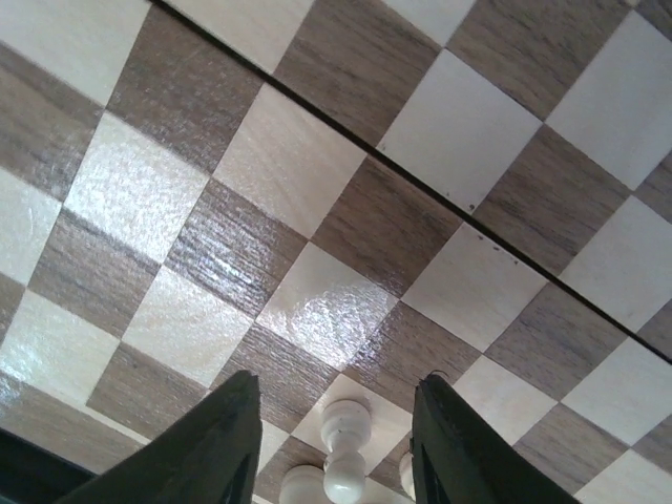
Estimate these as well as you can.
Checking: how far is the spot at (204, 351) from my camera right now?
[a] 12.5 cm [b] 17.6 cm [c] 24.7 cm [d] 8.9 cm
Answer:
[a] 12.5 cm
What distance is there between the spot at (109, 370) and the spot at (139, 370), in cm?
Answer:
1.0 cm
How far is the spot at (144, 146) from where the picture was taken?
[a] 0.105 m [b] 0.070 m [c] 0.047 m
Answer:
[a] 0.105 m
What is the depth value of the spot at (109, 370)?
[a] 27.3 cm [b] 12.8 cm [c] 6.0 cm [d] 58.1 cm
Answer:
[b] 12.8 cm
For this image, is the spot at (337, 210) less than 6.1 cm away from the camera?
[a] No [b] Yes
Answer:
[a] No
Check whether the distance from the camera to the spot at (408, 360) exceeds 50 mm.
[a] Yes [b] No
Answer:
[a] Yes
